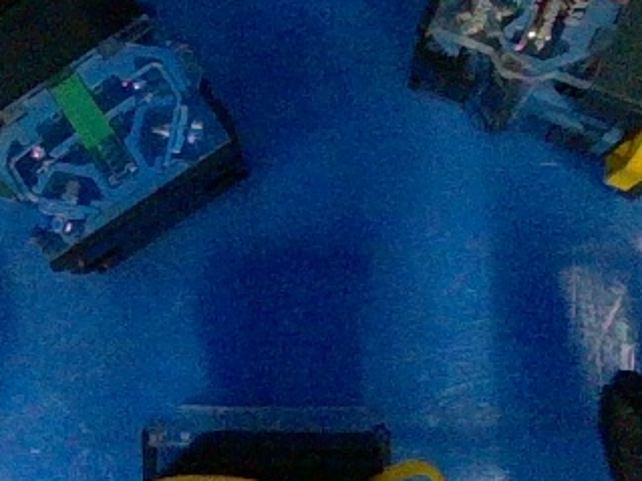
From where the picture was taken, point (300, 296) is about 135 millimetres away.
From the look of it, point (554, 55) is 113 millimetres from the camera.
The distance between the lens and point (170, 401) is 132 millimetres.
Point (385, 107) is at a depth of 140 millimetres.
The depth of point (411, 361) is 133 millimetres.
The photo places point (210, 391) at a depth of 132 millimetres.
From the lens, point (162, 365) is about 133 millimetres away.
